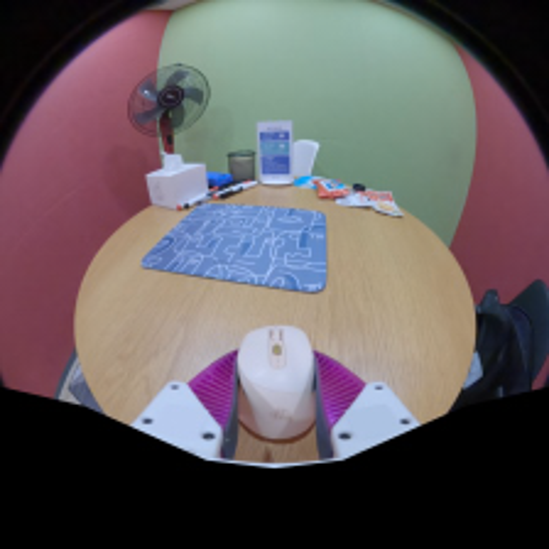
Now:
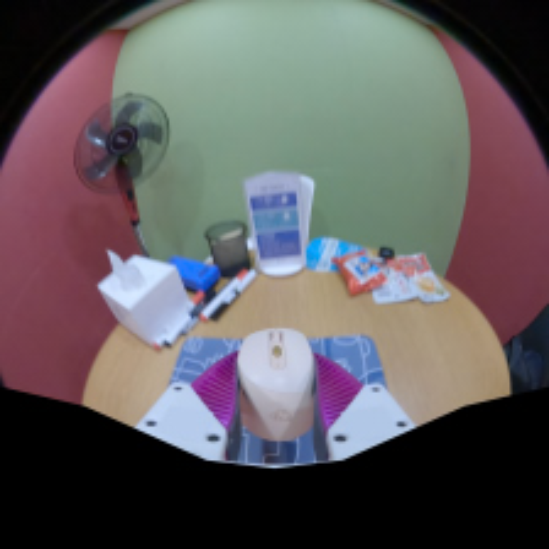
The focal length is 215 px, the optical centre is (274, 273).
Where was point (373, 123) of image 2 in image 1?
[381, 109]
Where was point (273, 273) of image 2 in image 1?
[268, 183]
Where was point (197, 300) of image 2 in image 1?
[212, 190]
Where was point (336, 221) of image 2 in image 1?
hidden
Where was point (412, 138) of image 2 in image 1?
[417, 126]
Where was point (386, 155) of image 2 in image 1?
[390, 137]
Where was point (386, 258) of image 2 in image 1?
[357, 189]
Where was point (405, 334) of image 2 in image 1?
[353, 220]
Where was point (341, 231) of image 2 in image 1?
hidden
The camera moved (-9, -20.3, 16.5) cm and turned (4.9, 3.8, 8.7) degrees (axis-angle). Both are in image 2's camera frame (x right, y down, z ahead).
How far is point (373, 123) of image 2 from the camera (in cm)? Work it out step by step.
Match in image 1: (381, 109)
Lens distortion: too large to triangulate
Estimated depth ≈ 83.4 cm
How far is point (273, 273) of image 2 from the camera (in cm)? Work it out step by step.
Match in image 1: (268, 183)
Lens distortion: too large to triangulate
Estimated depth ≈ 44.6 cm
